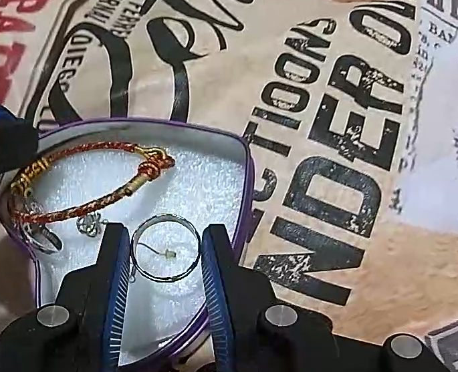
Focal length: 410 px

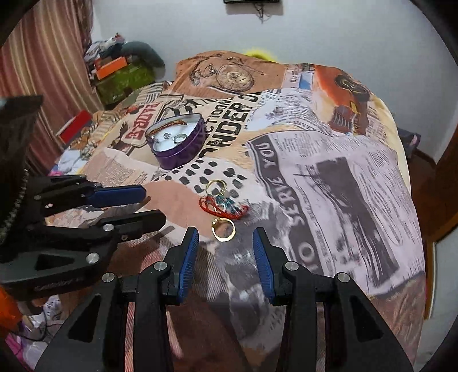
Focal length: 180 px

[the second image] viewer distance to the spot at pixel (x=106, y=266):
7.8 cm
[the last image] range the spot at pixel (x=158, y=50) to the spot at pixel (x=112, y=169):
164.4 cm
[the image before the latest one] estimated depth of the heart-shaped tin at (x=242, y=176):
15.2 cm
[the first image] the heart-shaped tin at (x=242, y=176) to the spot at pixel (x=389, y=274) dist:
7.3 cm
